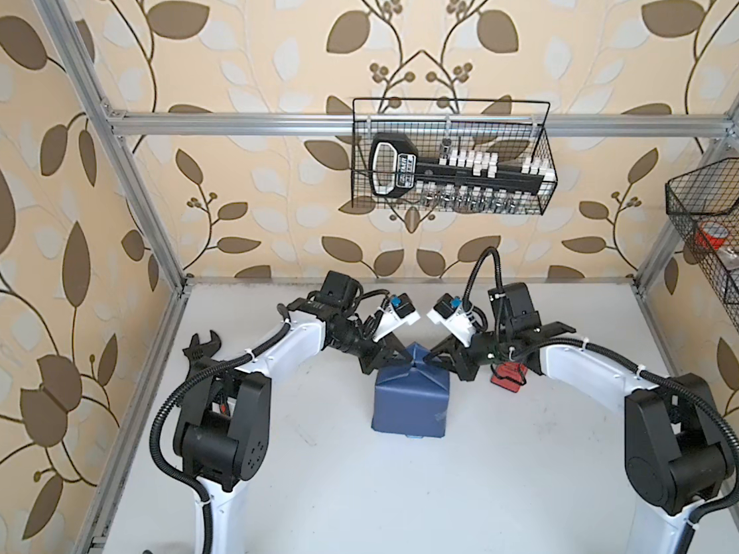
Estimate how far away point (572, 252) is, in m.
1.20
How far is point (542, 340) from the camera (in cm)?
70.0
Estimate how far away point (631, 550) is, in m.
0.63
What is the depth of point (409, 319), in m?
0.83
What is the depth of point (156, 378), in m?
1.08
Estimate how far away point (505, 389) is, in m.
1.02
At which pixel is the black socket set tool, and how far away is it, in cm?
(454, 179), 86.9 cm
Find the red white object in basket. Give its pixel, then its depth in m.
(709, 231), 0.899 m
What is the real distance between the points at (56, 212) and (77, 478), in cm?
47.3
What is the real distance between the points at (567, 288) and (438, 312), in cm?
54.0
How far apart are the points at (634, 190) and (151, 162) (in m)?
1.03
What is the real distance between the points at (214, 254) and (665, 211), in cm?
98.4
